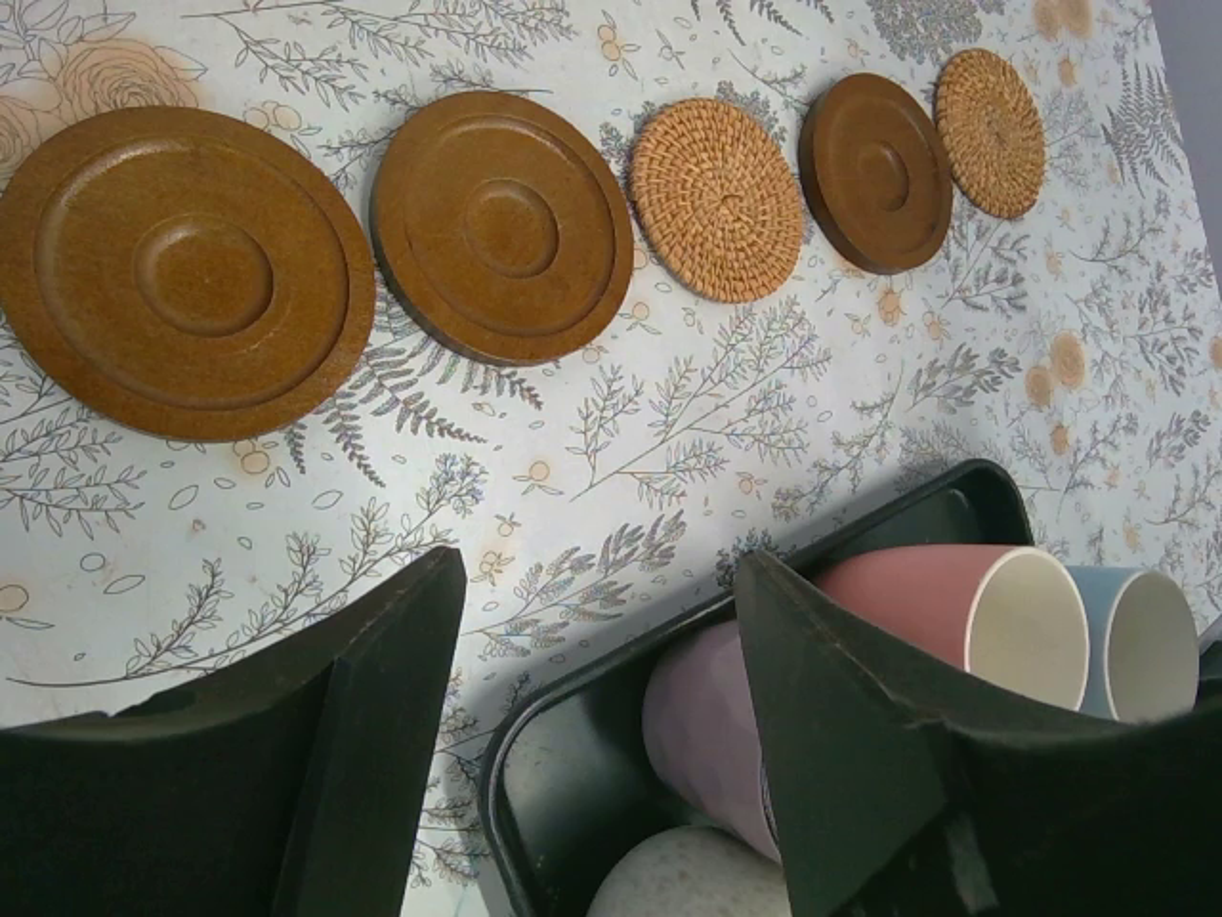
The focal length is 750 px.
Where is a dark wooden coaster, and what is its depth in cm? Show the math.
Pixel: (871, 153)
Endpoints: (832, 87), (920, 263)
Size in the image = sqrt((920 - 832)^2 + (263 - 87)^2) = 197 px
Physical size: about 10.6 cm
Depth = focal length * physical size / size in the image = 750 * 10.6 / 197 = 40.4 cm
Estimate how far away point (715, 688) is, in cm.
27.8
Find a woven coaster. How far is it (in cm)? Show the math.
Pixel: (715, 190)
Endpoints: (670, 106), (765, 295)
Size in the image = sqrt((765 - 670)^2 + (295 - 106)^2) = 212 px
Physical size: about 9.8 cm
Depth = focal length * physical size / size in the image = 750 * 9.8 / 212 = 34.7 cm
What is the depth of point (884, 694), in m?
0.077
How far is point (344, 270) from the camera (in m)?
0.262
